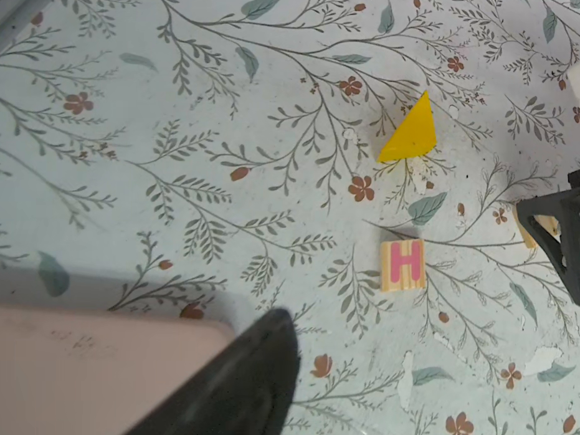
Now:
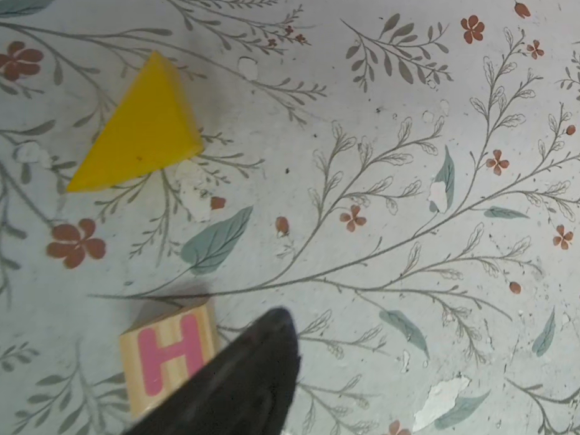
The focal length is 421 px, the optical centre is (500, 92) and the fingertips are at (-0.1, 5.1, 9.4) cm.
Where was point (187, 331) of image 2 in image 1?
[414, 251]
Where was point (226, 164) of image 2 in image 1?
[436, 164]
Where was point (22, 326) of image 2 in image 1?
[332, 227]
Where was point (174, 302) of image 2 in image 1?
[401, 236]
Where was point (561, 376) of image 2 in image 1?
out of view
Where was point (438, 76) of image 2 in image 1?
[557, 139]
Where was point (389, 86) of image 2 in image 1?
[527, 139]
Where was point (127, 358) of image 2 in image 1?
[382, 257]
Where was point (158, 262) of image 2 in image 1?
[397, 211]
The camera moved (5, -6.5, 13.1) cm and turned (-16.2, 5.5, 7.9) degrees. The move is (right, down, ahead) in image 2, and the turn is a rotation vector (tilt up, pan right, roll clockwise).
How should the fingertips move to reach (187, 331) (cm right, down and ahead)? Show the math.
Match in image 1: (414, 251)
Lens distortion: small
Without the rotation = (414, 251) rotated by (16.2, -5.5, -7.9) degrees = (392, 140)
Shift in x = 392 - 187 = 205 px
Pixels from centre = 392 - 500 = -108 px
Depth = (focal length × move right - pixels from centre × move ahead) / shift = (421 × 5 - (-108) × 13.1) / 205 = (2105 - (-1414.8)) / 205 = 3519.8 / 205 = 17.2 cm
Right of the camera ≈ -12.8 cm
Down from the camera ≈ 9.2 cm
From the fingertips = (right, down, depth) - fingertips = (-12.8, 9.2, 17.2) - (-0.1, 5.1, 9.4) = (-12.7, 4.1, 7.8) cm
Would closing now pinch that exact spot? no
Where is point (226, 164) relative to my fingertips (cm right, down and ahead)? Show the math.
Match in image 1: (436, 164)
Lens distortion: small
Without the rotation = (436, 164) rotated by (16.2, -5.5, -7.9) degrees = (397, 56)
Shift in x = 397 - 226 = 171 px
Pixels from centre = 397 - 500 = -103 px
Depth = (focal length × move right - pixels from centre × move ahead) / shift = (421 × 5 - (-103) × 13.1) / 171 = (2105 - (-1349.3)) / 171 = 3454.3 / 171 = 20.2 cm
Right of the camera ≈ -13.1 cm
Down from the camera ≈ 3.2 cm
From the fingertips = (right, down, depth) - fingertips = (-13.1, 3.2, 20.2) - (-0.1, 5.1, 9.4) = (-13.0, -1.9, 10.8) cm
Would closing now pinch that exact spot? no
